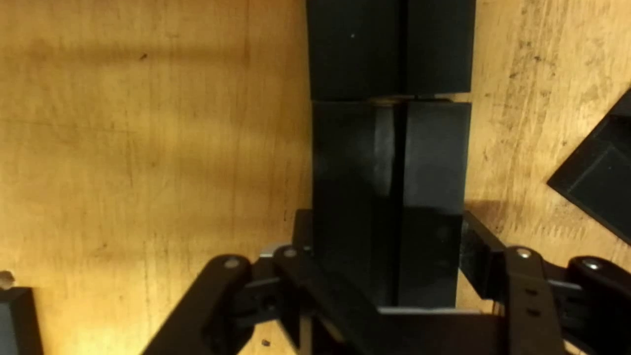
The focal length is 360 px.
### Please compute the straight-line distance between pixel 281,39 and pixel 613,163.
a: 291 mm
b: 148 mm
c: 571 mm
b

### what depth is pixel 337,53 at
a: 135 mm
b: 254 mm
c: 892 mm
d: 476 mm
a

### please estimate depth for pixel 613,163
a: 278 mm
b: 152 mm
b

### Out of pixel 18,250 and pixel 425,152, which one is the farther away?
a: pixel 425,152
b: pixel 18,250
b

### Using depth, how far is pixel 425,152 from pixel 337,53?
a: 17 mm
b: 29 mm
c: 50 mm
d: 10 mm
c

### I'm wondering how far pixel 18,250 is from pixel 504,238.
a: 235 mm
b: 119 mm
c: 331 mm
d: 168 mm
a

